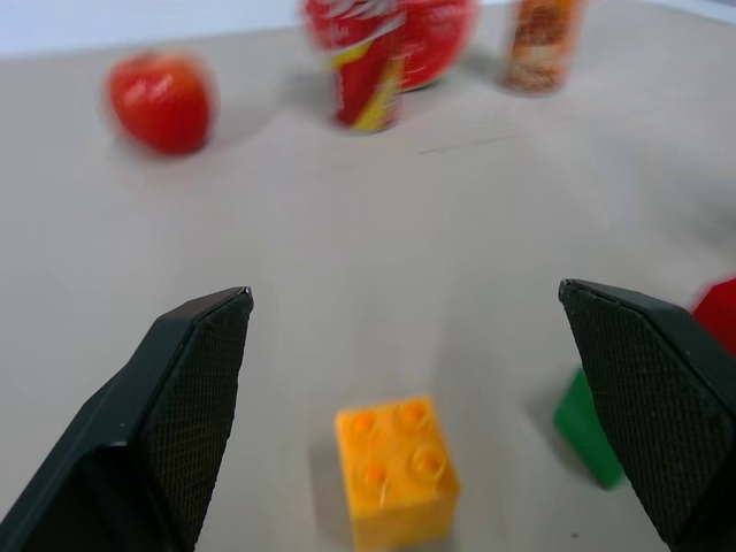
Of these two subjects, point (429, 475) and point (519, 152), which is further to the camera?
point (519, 152)

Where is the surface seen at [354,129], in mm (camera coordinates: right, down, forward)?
(-10, -113, 345)

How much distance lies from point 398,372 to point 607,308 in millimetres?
109

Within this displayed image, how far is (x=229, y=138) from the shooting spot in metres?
0.337

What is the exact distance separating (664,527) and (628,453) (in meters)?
0.012

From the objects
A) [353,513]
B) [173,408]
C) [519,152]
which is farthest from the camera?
[519,152]

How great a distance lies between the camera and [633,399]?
0.249ft

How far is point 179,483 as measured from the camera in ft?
0.213

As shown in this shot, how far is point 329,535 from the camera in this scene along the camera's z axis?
5.40 inches

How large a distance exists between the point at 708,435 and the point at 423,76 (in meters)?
0.372

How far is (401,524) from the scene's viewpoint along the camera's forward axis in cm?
12.6

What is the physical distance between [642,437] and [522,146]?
29.1cm

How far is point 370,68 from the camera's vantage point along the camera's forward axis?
12.15 inches

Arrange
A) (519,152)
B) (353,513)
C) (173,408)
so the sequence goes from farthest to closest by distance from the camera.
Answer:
(519,152) > (353,513) > (173,408)

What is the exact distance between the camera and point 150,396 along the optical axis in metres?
0.060

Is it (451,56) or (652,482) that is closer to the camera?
(652,482)

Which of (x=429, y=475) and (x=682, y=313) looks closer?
(x=682, y=313)

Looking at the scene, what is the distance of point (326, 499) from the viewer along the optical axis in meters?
0.144

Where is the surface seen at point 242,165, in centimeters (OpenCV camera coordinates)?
(-8.6, -7.7, 31.0)

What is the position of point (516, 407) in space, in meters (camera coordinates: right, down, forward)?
(0.056, 0.049, 0.171)

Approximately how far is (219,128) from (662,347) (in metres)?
0.346

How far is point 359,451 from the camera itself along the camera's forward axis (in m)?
0.128
